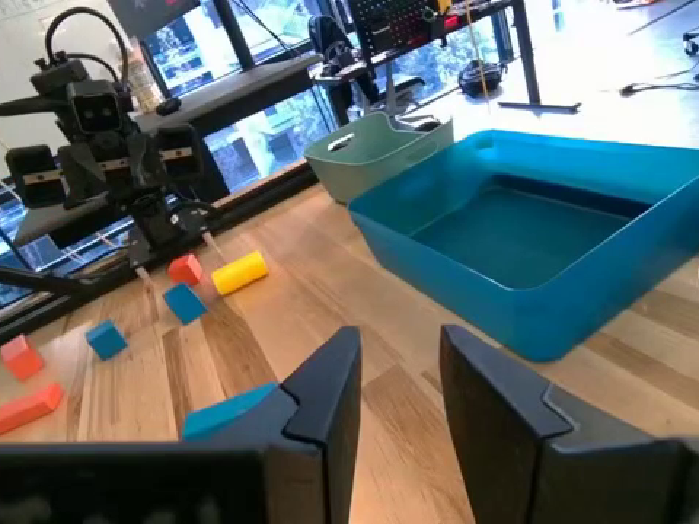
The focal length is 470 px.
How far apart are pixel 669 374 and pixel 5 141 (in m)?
3.443

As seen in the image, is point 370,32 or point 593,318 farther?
point 370,32

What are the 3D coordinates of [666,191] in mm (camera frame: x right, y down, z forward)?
(243, -54, 354)

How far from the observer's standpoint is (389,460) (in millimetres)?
286

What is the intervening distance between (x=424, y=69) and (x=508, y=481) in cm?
377.3

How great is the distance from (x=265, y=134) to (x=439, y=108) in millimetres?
1331

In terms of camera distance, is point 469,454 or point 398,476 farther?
point 398,476

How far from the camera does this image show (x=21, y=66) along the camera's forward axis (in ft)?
8.861

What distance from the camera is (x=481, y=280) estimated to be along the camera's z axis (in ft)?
0.986

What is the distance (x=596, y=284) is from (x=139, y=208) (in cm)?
60.4

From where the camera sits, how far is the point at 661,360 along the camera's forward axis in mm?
277

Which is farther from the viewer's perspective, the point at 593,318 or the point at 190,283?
the point at 190,283

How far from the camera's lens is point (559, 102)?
3.022 metres

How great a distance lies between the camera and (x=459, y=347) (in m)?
0.091

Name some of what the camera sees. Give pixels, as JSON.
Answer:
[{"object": "blue block", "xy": [232, 411]}]

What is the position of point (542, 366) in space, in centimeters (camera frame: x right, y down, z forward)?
(12.6, 6.8, 30.5)

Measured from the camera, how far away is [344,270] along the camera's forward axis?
50.7 centimetres

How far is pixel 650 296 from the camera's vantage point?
12.50 inches
